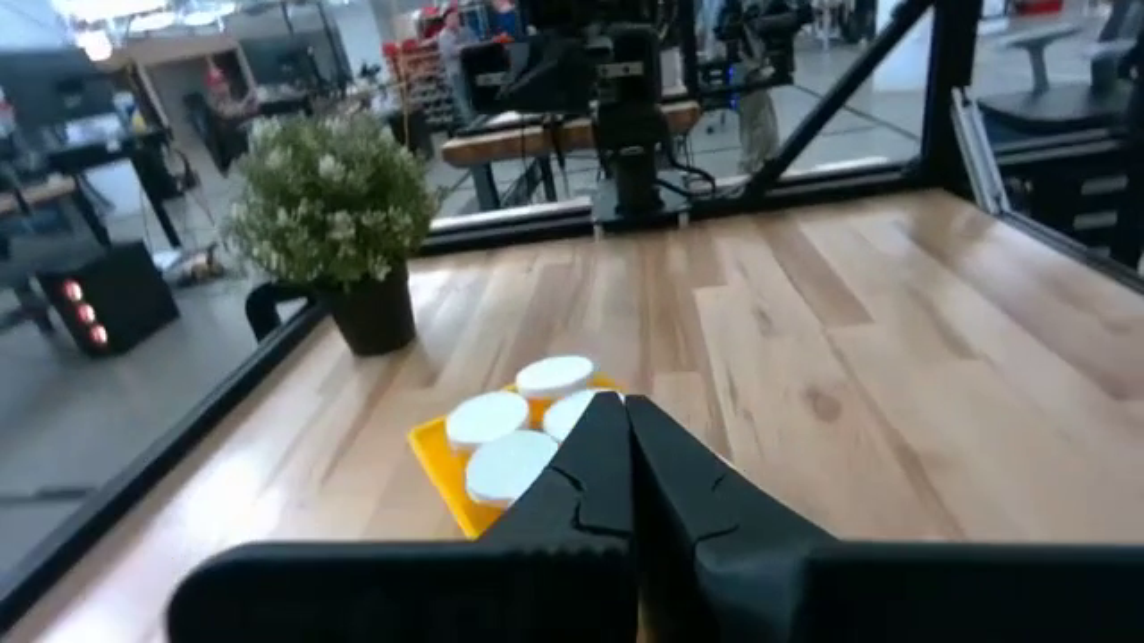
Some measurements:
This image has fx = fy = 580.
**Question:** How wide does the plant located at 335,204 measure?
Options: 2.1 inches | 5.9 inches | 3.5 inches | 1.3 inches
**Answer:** 5.9 inches

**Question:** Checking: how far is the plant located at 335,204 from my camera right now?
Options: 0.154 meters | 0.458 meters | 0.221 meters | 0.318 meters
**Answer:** 0.458 meters

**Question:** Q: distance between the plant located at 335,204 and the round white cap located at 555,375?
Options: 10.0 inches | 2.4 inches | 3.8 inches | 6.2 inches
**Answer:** 10.0 inches

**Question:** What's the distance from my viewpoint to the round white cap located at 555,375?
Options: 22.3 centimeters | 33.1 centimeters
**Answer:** 33.1 centimeters

